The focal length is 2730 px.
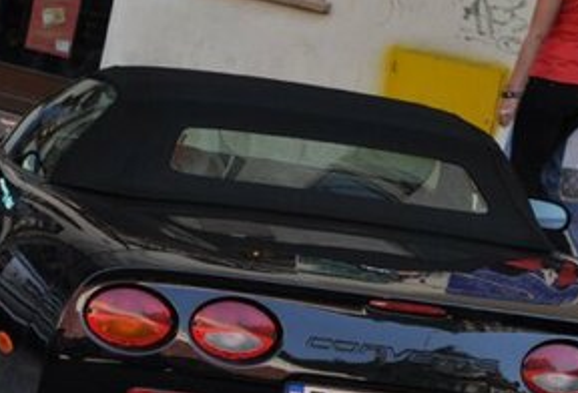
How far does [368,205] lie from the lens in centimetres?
763

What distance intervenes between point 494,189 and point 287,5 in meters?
6.87

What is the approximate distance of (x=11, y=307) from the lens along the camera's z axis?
22.9 feet

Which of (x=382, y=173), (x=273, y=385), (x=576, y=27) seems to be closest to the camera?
(x=273, y=385)

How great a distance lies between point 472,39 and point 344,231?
6586 mm

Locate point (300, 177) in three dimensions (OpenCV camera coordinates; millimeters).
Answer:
(31, -54, 7715)

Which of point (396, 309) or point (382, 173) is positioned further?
point (382, 173)

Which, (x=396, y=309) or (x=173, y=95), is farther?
(x=173, y=95)

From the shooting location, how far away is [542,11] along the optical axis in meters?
11.3

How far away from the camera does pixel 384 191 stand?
7734 mm

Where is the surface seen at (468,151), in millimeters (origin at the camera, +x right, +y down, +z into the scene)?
(522, -131, 7962)

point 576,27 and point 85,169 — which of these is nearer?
point 85,169

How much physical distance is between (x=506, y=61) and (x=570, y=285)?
6629 millimetres

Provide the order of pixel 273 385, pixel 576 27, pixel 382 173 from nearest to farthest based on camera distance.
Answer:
pixel 273 385
pixel 382 173
pixel 576 27

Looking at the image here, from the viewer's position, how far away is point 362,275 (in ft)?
22.4

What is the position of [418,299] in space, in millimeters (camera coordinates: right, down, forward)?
(316, 252, 6679)

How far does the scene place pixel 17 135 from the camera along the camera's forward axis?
843 cm

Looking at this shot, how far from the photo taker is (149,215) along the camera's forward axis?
7215 millimetres

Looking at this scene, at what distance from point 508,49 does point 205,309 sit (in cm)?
736

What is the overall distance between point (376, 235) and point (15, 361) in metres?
1.15

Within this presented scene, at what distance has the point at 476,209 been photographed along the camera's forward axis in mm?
7769

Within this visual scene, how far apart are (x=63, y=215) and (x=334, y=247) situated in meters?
0.72

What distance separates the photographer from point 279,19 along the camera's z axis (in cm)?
1466
